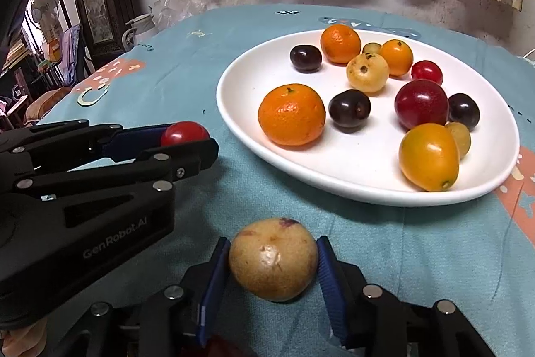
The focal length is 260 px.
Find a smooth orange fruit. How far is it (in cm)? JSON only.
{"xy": [291, 113], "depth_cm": 15.1}
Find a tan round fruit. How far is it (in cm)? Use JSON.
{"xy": [273, 255], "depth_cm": 10.1}
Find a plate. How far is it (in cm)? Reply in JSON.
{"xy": [355, 165], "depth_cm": 15.7}
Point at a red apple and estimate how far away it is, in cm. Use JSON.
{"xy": [420, 102], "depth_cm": 14.8}
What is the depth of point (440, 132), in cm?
11.7
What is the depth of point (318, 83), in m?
0.230
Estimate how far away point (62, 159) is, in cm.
10.2
